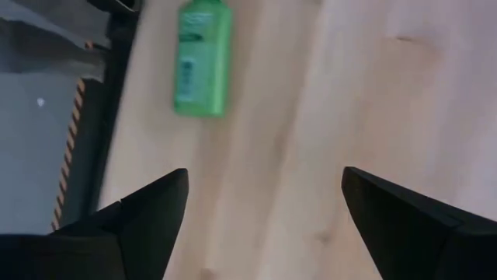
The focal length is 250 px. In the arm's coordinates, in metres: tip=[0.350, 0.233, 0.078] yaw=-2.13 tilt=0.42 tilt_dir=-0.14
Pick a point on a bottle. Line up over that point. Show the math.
Bottle: at (203, 57)
Going straight down, the gripper lands at: (281, 165)
Offset right in the picture ~ -0.050 m
Offset up in the picture ~ 0.074 m
Picture right, in the arm's axes = (cos(yaw), sin(yaw)) = (cos(-2.13), sin(-2.13)) = (-0.531, -0.848)
Picture up, in the arm's axes = (-sin(yaw), cos(yaw)) = (0.848, -0.531)
Move = offset right * picture right + offset up * picture up = -0.050 * (-0.531, -0.848) + 0.074 * (0.848, -0.531) = (0.089, 0.003) m
Goal = tip + move = (0.350, 0.233) + (0.089, 0.003) = (0.439, 0.236) m
Distance to move = sqrt(0.089**2 + 0.003**2) = 0.089 m
Lined up to begin with (within 0.02 m)? 0.089 >= 0.02, so no
